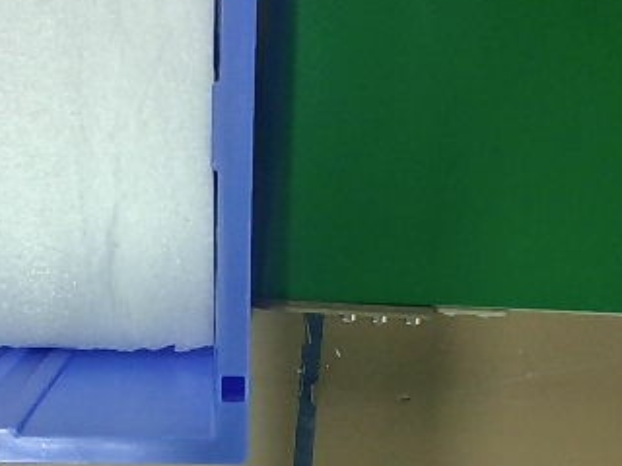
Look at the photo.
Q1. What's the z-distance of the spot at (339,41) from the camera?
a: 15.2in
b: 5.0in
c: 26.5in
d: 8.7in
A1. a

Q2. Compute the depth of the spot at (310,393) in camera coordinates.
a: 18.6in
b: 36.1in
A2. a

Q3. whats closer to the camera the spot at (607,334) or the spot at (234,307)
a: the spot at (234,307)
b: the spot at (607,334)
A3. a

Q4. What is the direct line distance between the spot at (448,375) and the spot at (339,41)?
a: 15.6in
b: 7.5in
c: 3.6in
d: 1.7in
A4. b

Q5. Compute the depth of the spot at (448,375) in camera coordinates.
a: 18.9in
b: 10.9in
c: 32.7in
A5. a

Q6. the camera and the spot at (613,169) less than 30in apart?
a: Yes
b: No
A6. a

